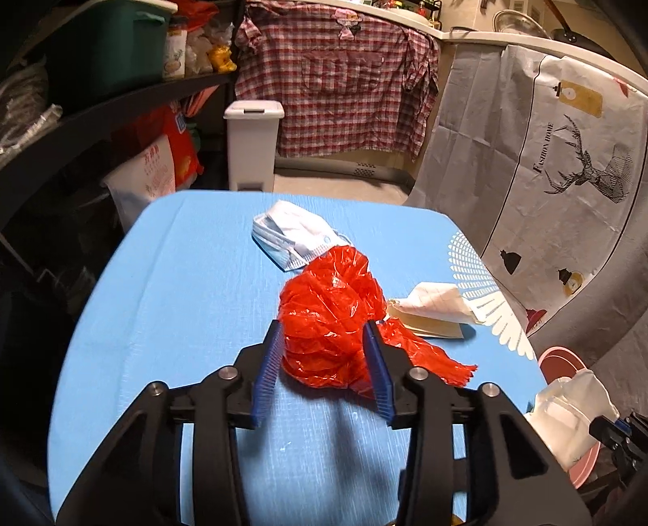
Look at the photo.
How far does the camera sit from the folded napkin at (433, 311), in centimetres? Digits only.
18.4
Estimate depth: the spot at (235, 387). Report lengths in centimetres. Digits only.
6.9
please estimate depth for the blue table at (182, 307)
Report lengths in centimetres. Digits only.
18.0
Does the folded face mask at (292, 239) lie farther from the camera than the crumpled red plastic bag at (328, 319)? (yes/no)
yes
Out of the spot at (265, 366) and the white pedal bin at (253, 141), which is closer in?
spot at (265, 366)
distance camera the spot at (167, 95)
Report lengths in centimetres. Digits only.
29.0
